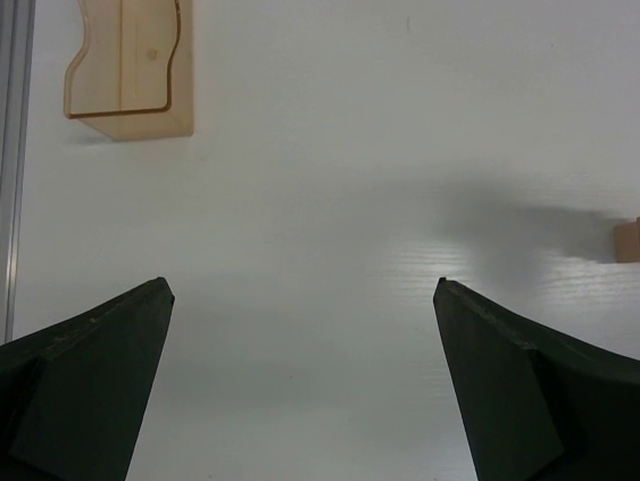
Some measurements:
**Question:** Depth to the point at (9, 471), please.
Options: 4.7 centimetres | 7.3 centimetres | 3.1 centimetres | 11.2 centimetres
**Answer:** 7.3 centimetres

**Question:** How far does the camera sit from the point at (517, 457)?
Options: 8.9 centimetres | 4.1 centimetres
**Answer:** 8.9 centimetres

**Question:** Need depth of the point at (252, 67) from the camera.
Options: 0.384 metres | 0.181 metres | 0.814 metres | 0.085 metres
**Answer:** 0.384 metres

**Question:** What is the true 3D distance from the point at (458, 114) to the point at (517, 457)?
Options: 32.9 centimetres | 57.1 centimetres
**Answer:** 32.9 centimetres

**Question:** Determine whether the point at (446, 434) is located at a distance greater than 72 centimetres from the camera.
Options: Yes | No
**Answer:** No

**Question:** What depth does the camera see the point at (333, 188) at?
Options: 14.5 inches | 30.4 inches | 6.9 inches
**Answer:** 14.5 inches

